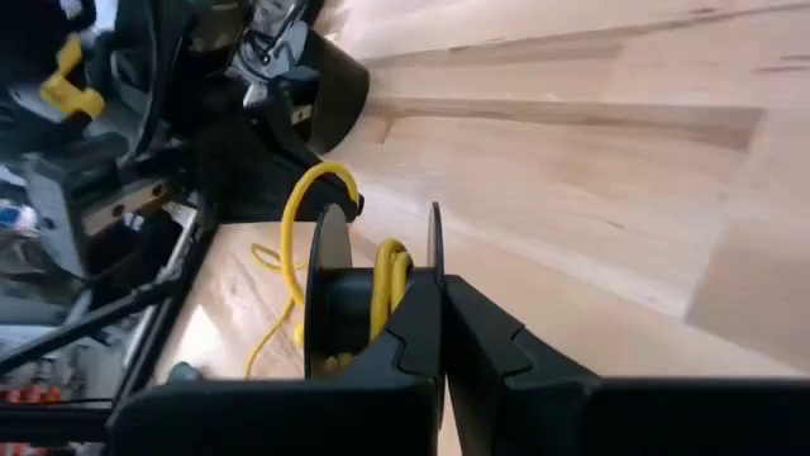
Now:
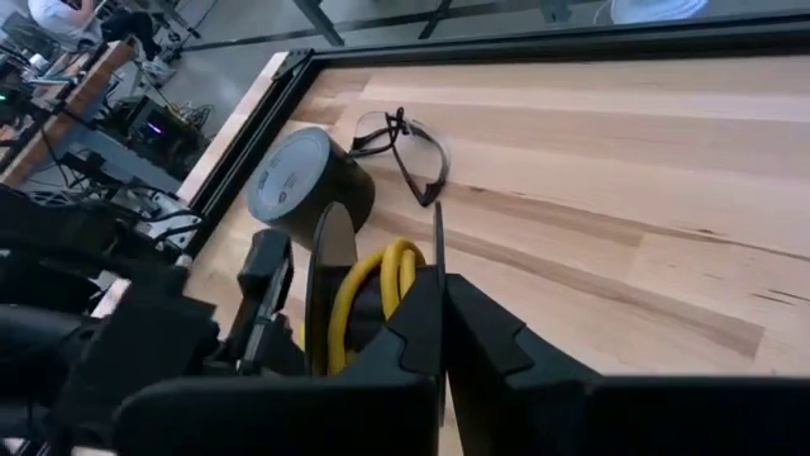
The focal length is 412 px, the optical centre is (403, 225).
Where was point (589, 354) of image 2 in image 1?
[553, 190]
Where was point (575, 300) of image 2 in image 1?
[543, 136]
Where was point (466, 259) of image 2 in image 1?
[443, 123]
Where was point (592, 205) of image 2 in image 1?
[572, 26]
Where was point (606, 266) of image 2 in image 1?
[581, 89]
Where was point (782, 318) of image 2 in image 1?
[794, 90]
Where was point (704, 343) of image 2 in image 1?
[684, 148]
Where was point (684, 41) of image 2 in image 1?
out of view
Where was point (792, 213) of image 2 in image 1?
out of view
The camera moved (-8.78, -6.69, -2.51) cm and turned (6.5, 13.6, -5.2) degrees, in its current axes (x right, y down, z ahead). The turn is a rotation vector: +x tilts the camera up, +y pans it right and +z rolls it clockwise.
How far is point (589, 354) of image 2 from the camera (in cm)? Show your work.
In image 1: (553, 190)
Lens distortion: small
Without the rotation = (553, 190) rotated by (-6.5, -13.6, 5.2) degrees = (449, 246)
Shift in x = 449 - 589 = -140 px
Pixels from centre = 449 - 403 = 46 px
Depth = (focal length * move right - pixels from centre * move ahead) / shift = (412 * (-8.78) - 46 * (-2.51)) / (-140) = (-3617.36 - (-115.46)) / (-140) = -3501.9 / (-140) = 25.0 cm
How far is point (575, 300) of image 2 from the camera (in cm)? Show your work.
In image 1: (543, 136)
Lens distortion: small
Without the rotation = (543, 136) rotated by (-6.5, -13.6, 5.2) degrees = (444, 195)
Shift in x = 444 - 575 = -131 px
Pixels from centre = 444 - 403 = 41 px
Depth = (focal length * move right - pixels from centre * move ahead) / shift = (412 * (-8.78) - 41 * (-2.51)) / (-131) = (-3617.36 - (-102.91)) / (-131) = -3514.45 / (-131) = 26.8 cm
